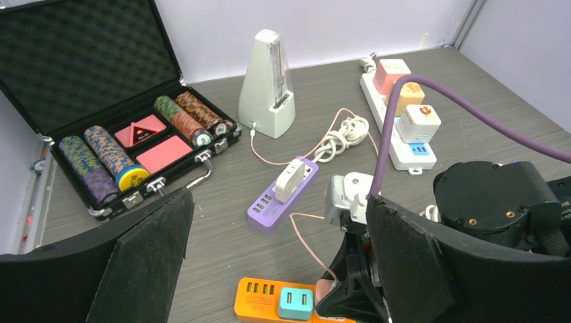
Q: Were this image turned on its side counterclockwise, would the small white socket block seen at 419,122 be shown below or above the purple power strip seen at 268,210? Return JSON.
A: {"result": "above"}
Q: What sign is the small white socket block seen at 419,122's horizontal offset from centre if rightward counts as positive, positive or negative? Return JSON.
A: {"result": "positive"}
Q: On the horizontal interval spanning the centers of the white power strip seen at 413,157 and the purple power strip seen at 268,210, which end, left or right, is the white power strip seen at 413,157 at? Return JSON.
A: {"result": "right"}
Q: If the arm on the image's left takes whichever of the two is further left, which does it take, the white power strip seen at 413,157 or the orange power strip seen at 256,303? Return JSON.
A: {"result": "the orange power strip"}
